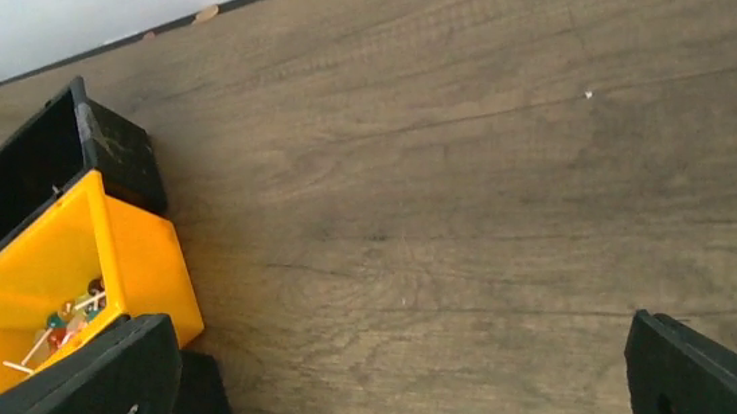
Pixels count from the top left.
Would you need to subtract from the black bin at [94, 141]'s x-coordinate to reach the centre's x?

no

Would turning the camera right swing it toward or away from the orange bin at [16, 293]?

away from

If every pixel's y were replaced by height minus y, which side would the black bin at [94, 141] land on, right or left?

left

